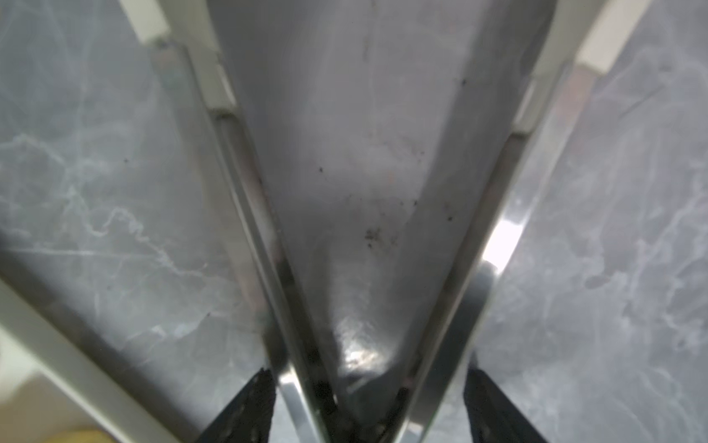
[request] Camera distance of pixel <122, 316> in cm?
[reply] 9.8 cm
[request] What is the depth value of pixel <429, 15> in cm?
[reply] 6.9 cm
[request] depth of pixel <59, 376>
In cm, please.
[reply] 8.9 cm
